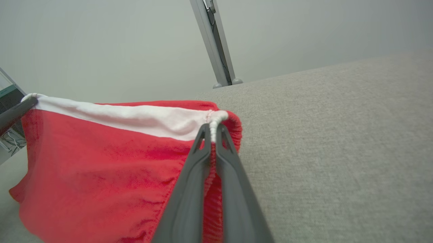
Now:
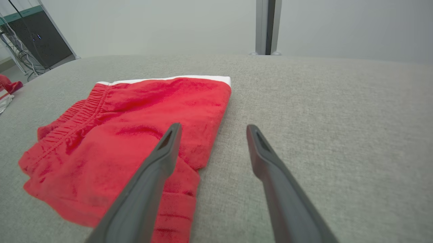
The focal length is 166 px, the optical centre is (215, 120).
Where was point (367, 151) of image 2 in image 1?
[289, 166]
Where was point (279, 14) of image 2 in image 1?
[227, 47]
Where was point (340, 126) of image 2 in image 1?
[266, 146]
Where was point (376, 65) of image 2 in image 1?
[304, 76]
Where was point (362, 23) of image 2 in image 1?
[299, 36]
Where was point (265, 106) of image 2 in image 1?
hidden
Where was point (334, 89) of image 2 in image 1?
[264, 110]
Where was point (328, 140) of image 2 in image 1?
[255, 163]
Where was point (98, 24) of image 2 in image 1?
[70, 90]
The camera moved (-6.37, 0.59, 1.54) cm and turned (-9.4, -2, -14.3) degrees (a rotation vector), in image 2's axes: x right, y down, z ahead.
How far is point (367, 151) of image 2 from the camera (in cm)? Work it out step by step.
Match in image 1: (289, 166)
Lens distortion: too large to triangulate
Estimated depth ≈ 12.9 cm
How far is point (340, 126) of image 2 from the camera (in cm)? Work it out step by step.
Match in image 1: (266, 146)
Lens distortion: small
Corrected for the turn = (266, 146) rotated by (9.4, 2, 14.3) degrees = (267, 131)
Parallax in x = 267 - 340 = -73 px
Pixels from centre = 267 - 215 = 52 px
Depth = (focal length × move right - pixels from centre × move ahead) / parallax = (166 × (-6.37) - 52 × 1.54) / (-73) = (-1057.42 - 80.08) / (-73) = -1137.5 / (-73) = 15.6 cm
